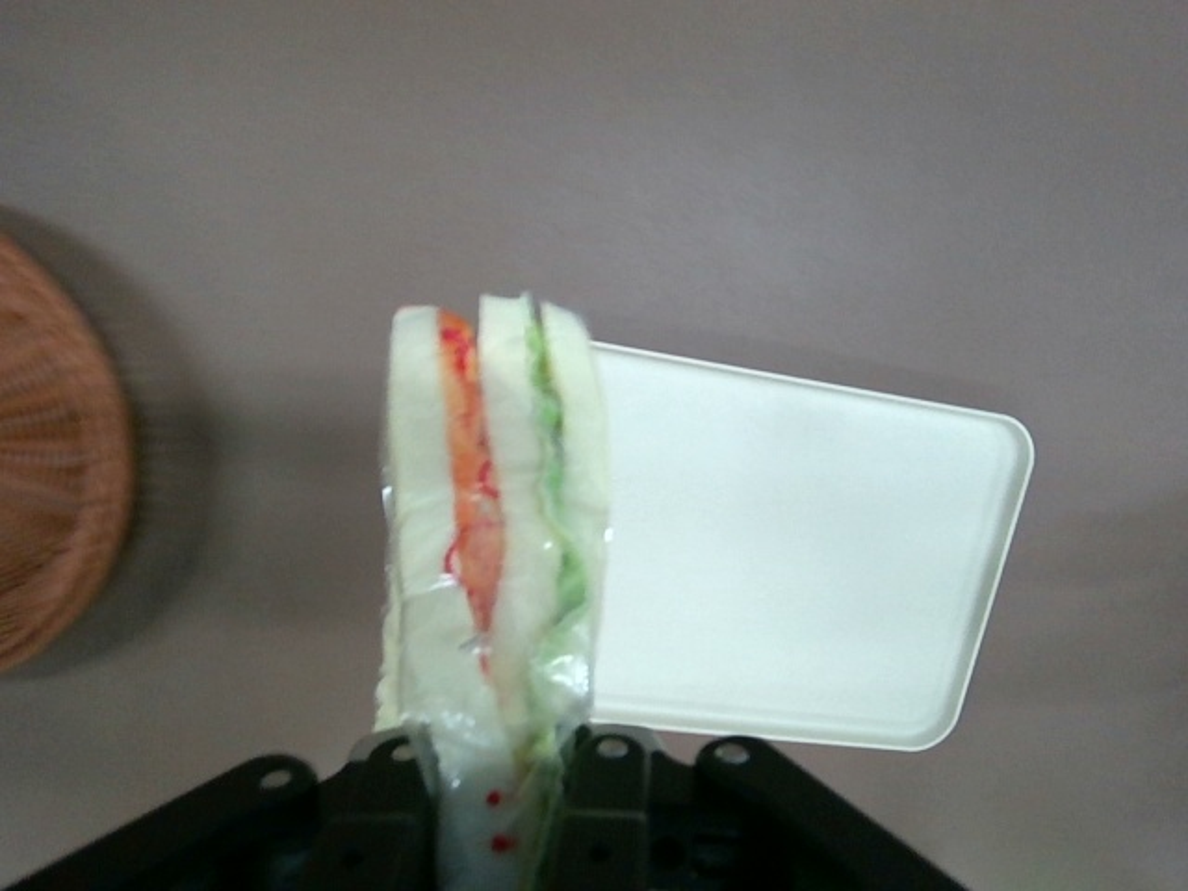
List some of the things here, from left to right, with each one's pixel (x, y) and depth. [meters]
brown wicker basket: [67, 437], 0.427 m
white rectangular tray: [793, 559], 0.514 m

